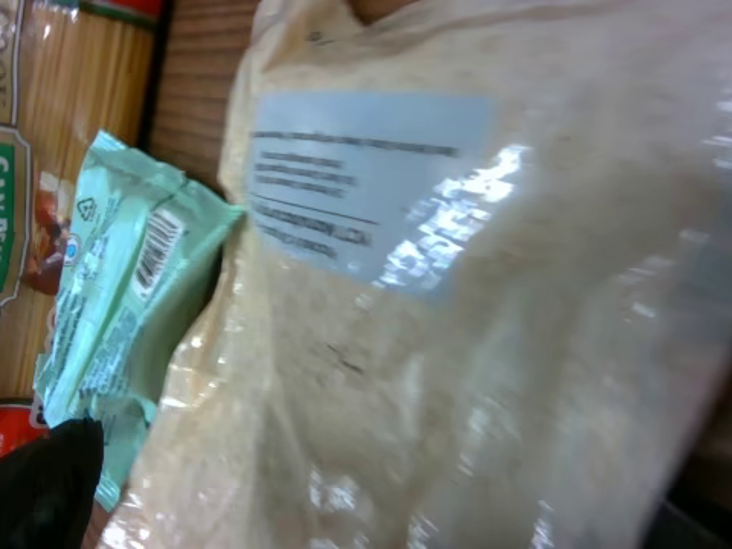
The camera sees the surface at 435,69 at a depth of 8.9cm.
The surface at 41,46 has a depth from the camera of 17.5cm.
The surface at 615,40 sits 9.2cm from the camera.
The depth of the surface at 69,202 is 19.6cm.
